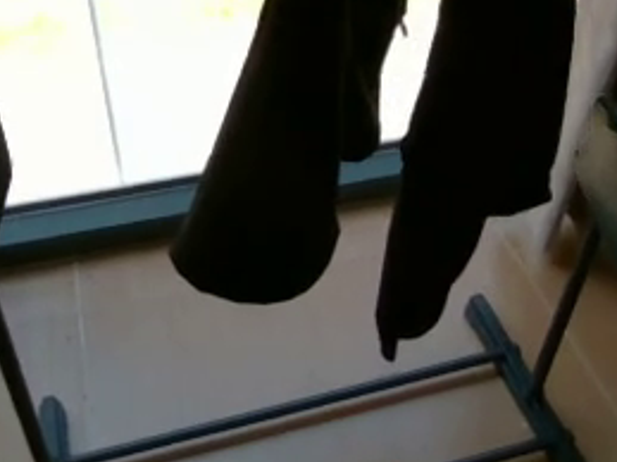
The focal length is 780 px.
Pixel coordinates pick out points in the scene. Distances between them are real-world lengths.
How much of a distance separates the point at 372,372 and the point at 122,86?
70.4cm

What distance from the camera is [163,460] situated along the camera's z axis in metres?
1.264

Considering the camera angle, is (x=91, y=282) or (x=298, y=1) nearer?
(x=298, y=1)

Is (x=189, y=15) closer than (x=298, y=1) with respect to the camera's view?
No

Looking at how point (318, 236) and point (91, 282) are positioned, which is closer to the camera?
point (318, 236)

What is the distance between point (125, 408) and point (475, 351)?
0.635 metres

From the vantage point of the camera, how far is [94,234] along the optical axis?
5.070 ft

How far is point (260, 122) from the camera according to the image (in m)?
0.592

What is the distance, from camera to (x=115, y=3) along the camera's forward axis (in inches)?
51.60

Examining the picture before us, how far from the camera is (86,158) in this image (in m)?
1.532

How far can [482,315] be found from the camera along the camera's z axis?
4.899 feet

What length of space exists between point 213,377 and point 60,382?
0.271 m

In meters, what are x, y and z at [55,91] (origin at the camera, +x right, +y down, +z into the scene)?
(-0.478, -0.264, 1.404)

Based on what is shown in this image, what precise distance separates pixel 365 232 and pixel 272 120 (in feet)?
3.592

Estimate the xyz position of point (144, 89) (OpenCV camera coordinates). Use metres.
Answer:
(-0.320, -0.276, 1.457)

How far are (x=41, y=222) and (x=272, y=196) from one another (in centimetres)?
103.5

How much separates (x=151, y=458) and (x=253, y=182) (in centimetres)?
78.3

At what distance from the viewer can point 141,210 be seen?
1.580 meters

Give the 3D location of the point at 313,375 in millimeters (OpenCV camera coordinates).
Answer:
(4, 252, 1396)

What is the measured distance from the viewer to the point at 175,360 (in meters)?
1.402

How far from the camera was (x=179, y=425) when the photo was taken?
1314 millimetres
